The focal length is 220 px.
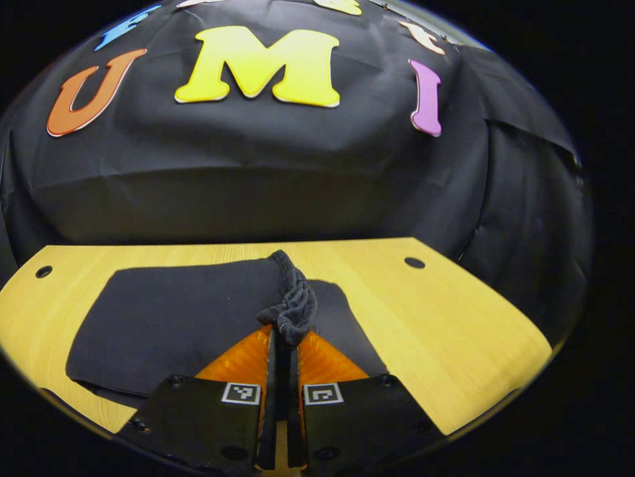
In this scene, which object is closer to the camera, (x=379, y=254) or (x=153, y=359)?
(x=153, y=359)

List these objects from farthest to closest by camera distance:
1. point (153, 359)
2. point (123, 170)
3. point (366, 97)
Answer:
point (366, 97) → point (123, 170) → point (153, 359)

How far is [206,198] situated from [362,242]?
1.163ft

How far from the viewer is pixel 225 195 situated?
1.191ft

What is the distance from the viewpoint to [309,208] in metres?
0.43

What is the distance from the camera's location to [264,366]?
0.08 metres

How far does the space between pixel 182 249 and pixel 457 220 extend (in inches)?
28.95

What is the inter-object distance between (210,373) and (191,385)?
1.6cm

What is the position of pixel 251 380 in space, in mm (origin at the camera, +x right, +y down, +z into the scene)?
(-26, 72, 71)

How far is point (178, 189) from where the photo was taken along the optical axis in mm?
320

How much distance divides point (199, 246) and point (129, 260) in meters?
0.15

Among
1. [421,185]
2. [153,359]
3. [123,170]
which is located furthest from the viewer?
[421,185]

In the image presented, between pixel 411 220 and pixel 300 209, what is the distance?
303 mm

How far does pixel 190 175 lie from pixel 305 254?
0.904ft

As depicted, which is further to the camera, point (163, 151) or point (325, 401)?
point (163, 151)

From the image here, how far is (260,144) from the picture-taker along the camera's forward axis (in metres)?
0.34

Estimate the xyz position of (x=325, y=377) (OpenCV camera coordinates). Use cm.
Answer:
(0.6, 7.2, 7.8)

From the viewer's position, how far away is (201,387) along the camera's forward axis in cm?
5.4

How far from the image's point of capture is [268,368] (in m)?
0.08

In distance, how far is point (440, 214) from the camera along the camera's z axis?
0.54m

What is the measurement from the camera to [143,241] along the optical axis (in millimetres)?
333

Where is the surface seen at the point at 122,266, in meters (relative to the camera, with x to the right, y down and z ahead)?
(-0.352, 0.057, 0.259)

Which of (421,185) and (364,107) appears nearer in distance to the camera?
(364,107)
